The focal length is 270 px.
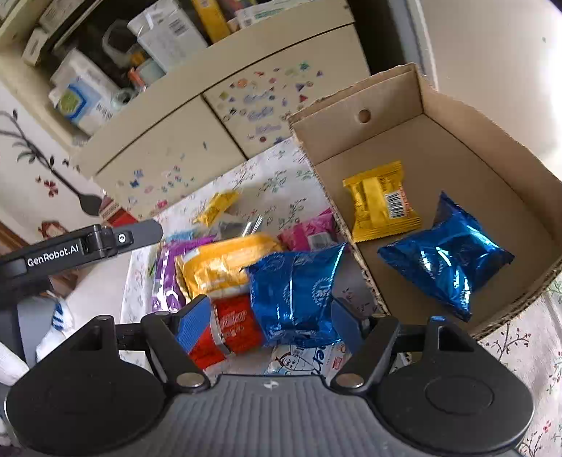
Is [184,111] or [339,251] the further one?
[184,111]

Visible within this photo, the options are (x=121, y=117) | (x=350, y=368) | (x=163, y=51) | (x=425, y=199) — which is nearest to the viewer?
(x=350, y=368)

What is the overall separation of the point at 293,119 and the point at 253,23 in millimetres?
179

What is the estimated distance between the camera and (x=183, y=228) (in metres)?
0.434

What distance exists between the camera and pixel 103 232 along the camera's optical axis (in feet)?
0.422

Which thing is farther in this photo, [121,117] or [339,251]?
[121,117]

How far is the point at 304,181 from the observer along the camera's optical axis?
36.1 centimetres

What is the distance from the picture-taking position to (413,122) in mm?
320

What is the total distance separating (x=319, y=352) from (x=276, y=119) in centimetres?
36.0

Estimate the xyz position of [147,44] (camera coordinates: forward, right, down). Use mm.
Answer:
(284, -186, -264)

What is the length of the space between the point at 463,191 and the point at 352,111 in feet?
0.533

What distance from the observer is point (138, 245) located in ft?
0.547

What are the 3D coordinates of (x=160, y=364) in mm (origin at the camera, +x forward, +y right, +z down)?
(59, -31, 35)

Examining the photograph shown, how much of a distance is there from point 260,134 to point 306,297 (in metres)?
0.334

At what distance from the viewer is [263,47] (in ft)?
1.092

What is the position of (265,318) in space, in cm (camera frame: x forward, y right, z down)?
(19.2, -1.1, 6.6)

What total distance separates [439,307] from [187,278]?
0.223 metres

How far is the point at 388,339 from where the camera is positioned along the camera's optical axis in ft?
0.242

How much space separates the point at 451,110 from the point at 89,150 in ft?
1.797

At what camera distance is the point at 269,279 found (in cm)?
19.9

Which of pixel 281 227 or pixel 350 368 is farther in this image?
pixel 281 227

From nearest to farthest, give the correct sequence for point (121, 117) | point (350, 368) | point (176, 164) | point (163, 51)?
point (350, 368) < point (163, 51) < point (121, 117) < point (176, 164)

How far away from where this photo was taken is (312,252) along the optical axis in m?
0.203
